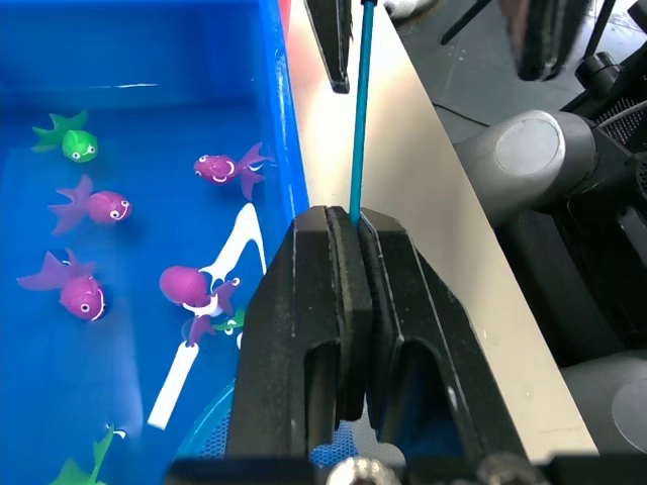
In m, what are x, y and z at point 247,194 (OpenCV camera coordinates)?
(-0.041, -0.026, 0.222)

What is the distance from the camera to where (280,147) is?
0.548ft

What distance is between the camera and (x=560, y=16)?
0.08 meters

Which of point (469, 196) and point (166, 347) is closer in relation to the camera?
point (166, 347)

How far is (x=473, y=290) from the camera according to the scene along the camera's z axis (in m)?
0.24

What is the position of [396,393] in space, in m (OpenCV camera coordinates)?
(0.012, 0.024, 0.062)

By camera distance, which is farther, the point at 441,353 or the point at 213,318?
the point at 213,318

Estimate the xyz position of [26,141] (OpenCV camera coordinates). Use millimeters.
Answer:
(-166, -55, 221)

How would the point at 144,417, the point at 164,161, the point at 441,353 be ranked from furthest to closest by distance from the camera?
the point at 164,161 > the point at 144,417 > the point at 441,353

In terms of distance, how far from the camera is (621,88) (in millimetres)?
488

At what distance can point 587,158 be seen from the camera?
33.6 centimetres

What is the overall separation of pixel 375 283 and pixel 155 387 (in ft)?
0.51

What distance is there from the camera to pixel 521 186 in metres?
0.34

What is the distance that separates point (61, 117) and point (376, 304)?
9.60 inches

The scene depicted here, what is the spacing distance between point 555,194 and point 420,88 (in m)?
0.16

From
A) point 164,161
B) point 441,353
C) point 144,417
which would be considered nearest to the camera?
point 441,353

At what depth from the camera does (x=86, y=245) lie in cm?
20.1

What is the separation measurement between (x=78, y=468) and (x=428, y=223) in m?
0.22

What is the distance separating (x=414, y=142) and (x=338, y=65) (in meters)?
0.20

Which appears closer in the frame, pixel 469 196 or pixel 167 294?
pixel 167 294

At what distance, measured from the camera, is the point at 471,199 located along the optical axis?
0.898 feet

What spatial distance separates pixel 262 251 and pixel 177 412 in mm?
86

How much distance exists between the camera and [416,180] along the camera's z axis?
27.4 cm
